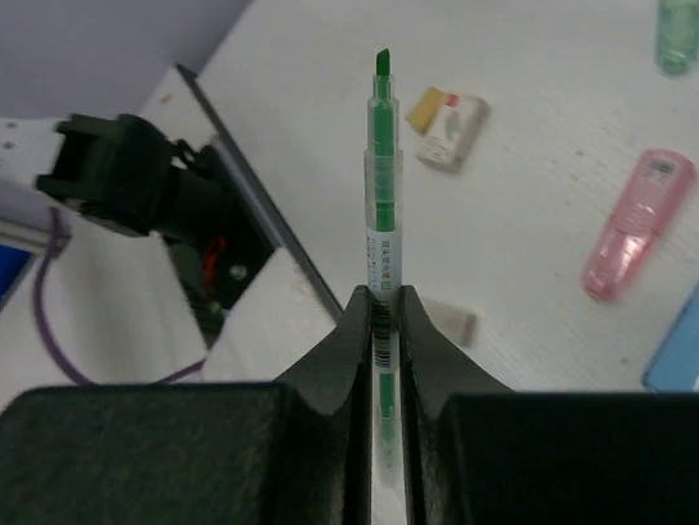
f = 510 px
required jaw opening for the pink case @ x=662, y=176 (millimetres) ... 25
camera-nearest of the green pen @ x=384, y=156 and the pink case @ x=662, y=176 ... green pen
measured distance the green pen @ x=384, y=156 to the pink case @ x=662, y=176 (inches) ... 7.6
